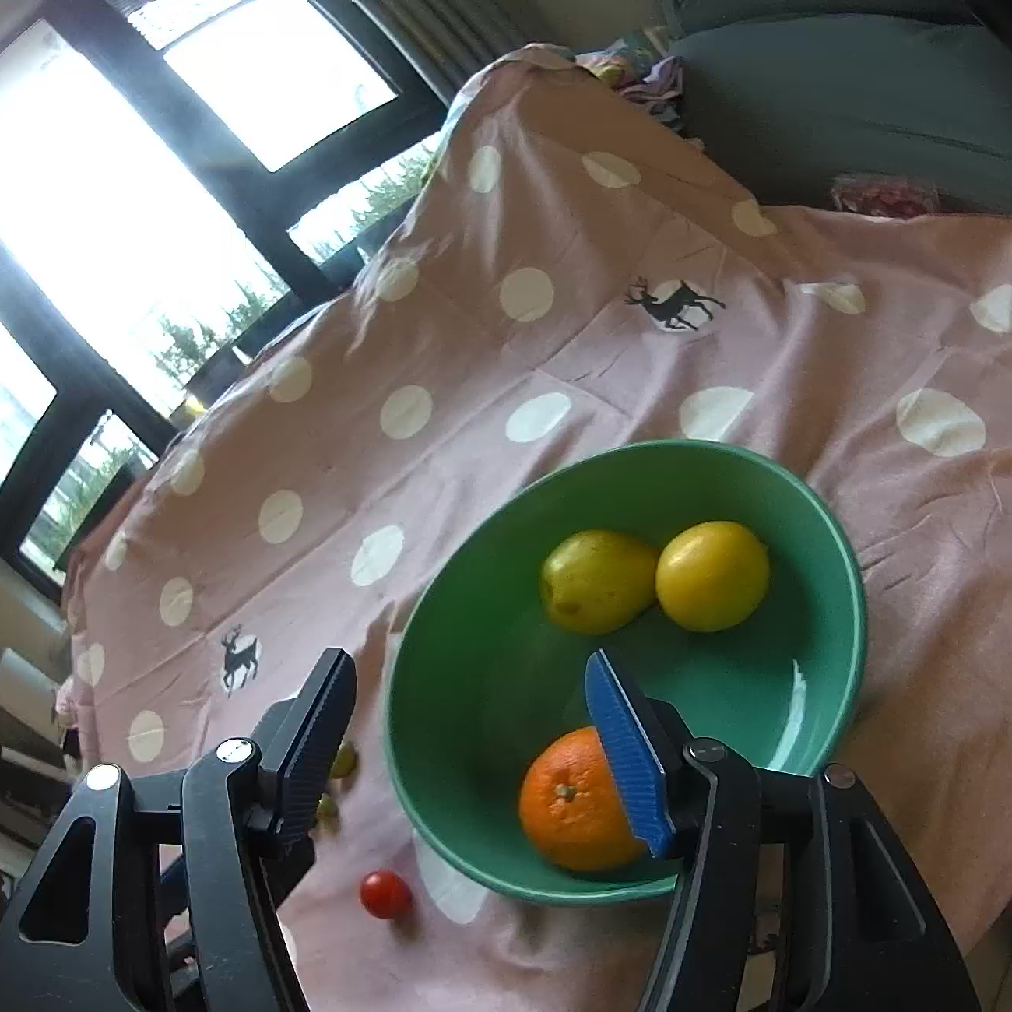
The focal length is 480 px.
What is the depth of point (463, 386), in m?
0.52
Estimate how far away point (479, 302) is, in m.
0.53
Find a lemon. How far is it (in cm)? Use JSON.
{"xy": [711, 574], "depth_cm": 19.1}
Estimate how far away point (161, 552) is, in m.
0.58
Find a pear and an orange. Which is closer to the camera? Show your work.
Pear: at (595, 581), depth ≈ 22.6 cm
Orange: at (571, 802), depth ≈ 15.5 cm
Comparison: 15.5 < 22.6
Answer: orange
